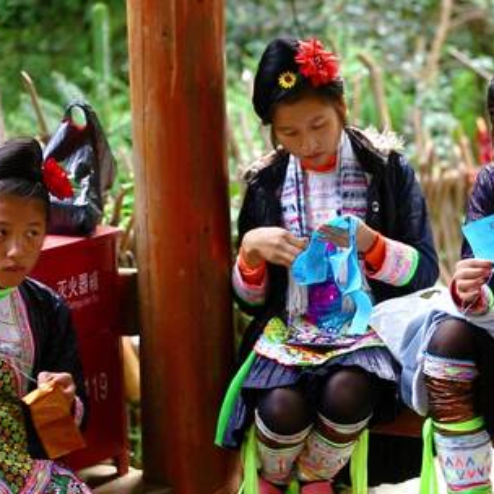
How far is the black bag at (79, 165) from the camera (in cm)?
390.8
